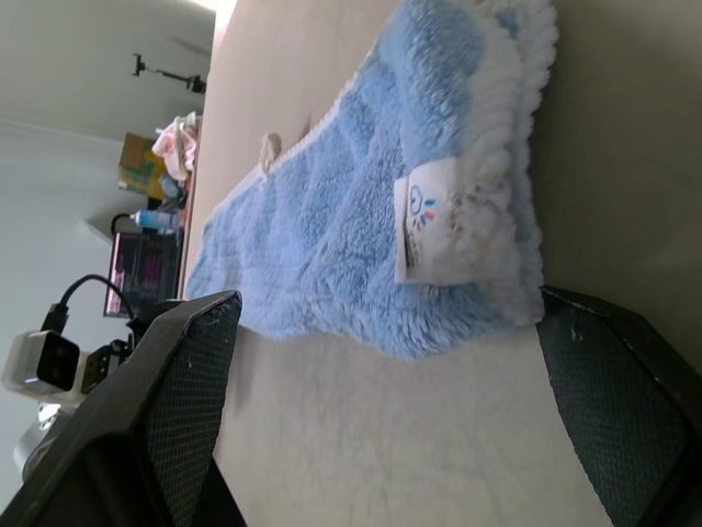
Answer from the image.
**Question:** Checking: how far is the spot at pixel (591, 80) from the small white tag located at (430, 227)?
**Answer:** 4.6 cm

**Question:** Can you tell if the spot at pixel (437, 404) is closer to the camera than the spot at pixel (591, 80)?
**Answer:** no

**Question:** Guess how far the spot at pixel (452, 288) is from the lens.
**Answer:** 8.3 cm

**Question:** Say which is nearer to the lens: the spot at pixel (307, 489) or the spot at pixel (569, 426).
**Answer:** the spot at pixel (569, 426)

